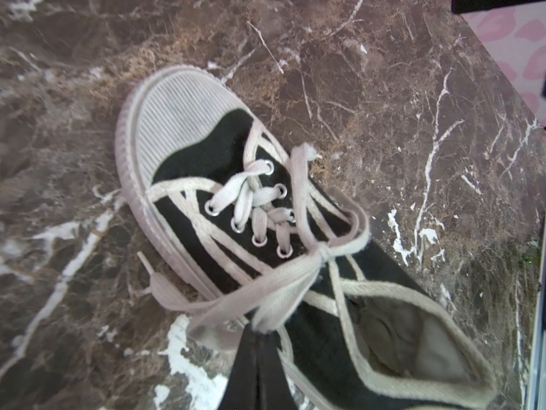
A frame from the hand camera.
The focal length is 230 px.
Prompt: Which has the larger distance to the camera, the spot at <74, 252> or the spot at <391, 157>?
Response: The spot at <391, 157>.

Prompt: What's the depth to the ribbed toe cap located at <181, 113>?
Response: ~13.0cm.

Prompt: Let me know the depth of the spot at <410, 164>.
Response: ~26.8cm.

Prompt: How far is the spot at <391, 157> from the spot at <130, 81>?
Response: ~25.0cm.

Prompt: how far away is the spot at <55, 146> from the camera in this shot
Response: ~12.4cm.

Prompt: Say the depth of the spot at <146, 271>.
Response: ~13.1cm.

